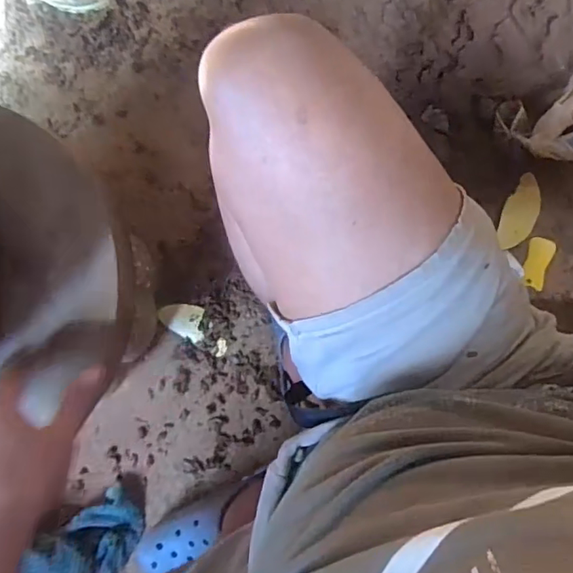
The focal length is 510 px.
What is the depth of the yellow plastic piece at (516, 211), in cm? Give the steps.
Opposite edges: (534, 175), (505, 249)
Physical span: about 12.1 cm
Span in pixels = sqrt((534 - 505)^2 + (249 - 175)^2) = 79 px
Depth = focal length * physical span / span in pixels = 510 * 12.1 / 79 = 78.1 cm
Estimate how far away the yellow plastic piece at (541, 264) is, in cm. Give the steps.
Opposite edges: (546, 238), (528, 287)
Physical span: about 7.9 cm
Span in pixels = sqrt((546 - 528)^2 + (287 - 238)^2) = 52 px
Depth = focal length * physical span / span in pixels = 510 * 7.9 / 52 = 77.5 cm
